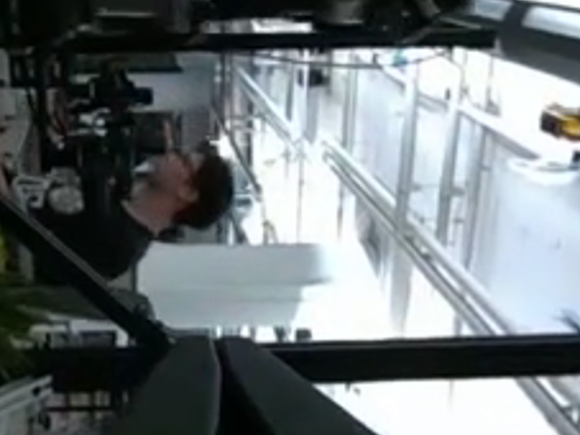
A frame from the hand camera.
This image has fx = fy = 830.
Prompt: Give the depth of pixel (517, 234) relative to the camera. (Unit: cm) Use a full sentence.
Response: The camera sees pixel (517, 234) at a depth of 381.7 centimetres.

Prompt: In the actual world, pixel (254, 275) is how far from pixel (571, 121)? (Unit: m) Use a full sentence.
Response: The 3D distance between pixel (254, 275) and pixel (571, 121) comes to 1.739 metres.

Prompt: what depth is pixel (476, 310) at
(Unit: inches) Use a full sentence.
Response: From where the picture was taken, pixel (476, 310) is about 152.2 inches away.

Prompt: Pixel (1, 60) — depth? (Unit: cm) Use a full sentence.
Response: Pixel (1, 60) sits 76.7 centimetres from the camera.

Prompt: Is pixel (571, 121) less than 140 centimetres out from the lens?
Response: No.

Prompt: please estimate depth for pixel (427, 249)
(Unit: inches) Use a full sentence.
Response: From the viewpoint of this photo, pixel (427, 249) is 164.2 inches away.

